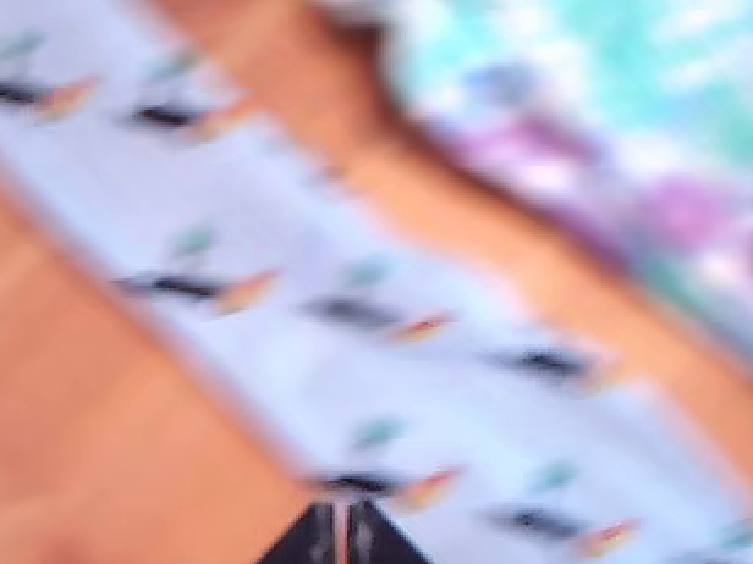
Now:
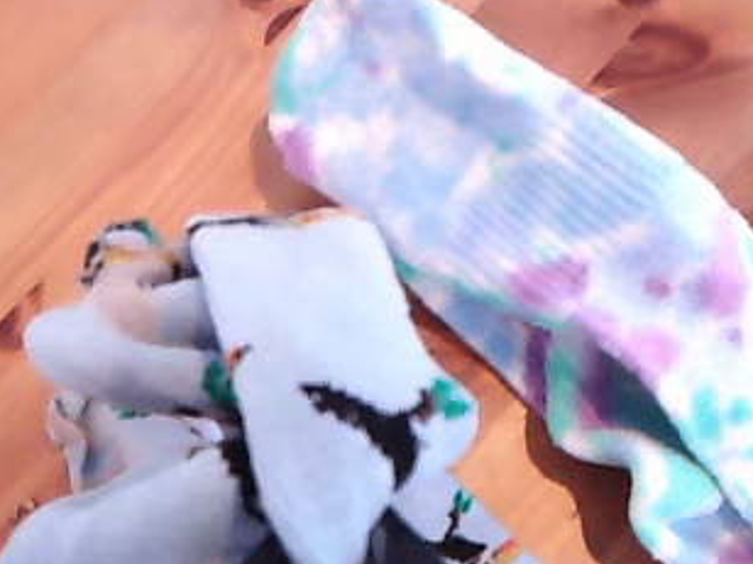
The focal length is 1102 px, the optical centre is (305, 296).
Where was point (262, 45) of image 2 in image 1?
out of view
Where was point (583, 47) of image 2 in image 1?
out of view
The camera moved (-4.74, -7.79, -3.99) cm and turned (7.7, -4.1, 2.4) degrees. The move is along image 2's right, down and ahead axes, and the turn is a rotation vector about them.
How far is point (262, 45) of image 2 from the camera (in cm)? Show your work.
Match in image 1: out of view, so can't triangulate
Depth ~ 37.7 cm
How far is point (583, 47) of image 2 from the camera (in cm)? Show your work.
Match in image 1: out of view, so can't triangulate
Depth ~ 37.0 cm
